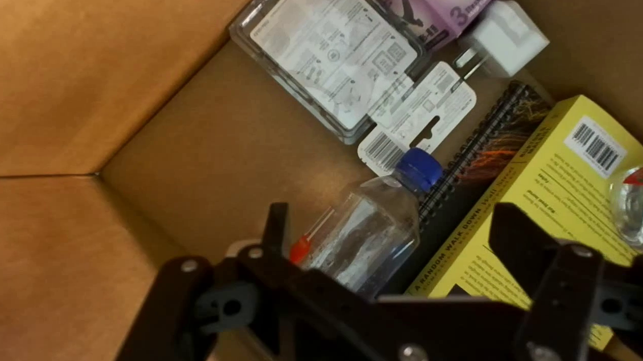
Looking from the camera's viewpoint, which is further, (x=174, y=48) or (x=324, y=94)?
(x=324, y=94)

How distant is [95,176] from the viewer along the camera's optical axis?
28.1 cm

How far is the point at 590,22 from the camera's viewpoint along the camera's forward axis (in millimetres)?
246

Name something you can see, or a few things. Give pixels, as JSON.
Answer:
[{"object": "clear plastic bottle", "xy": [369, 227]}]

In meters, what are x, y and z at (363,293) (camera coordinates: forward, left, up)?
(0.254, -0.028, -0.077)

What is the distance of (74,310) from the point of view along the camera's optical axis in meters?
0.153

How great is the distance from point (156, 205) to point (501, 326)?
0.265 meters

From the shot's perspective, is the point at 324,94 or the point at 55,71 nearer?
the point at 55,71

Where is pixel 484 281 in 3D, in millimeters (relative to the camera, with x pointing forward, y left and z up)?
(278, -122, -76)

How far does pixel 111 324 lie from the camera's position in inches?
6.40

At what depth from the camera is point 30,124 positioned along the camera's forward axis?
0.574 ft

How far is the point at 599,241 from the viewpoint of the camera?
0.287 metres

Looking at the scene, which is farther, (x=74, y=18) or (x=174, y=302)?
(x=74, y=18)

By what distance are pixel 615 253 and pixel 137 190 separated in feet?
1.224

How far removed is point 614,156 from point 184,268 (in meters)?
0.322

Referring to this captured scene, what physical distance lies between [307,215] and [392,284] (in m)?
0.089

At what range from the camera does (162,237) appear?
283 millimetres

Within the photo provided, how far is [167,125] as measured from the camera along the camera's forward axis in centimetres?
29.0
